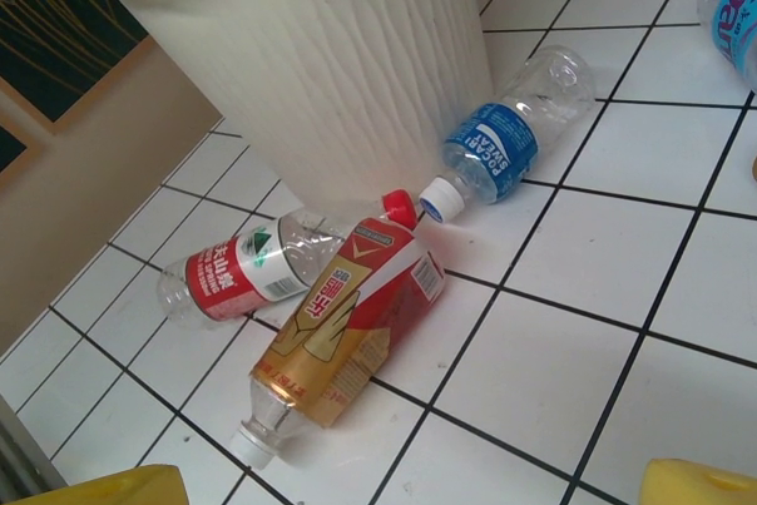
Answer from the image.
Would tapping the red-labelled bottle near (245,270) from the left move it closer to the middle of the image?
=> yes
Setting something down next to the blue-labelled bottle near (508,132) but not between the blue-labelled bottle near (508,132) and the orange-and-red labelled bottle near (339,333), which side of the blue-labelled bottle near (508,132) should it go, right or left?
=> right
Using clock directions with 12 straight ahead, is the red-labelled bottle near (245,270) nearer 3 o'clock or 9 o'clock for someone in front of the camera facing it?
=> 3 o'clock
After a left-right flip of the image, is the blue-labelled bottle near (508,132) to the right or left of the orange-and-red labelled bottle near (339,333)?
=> left
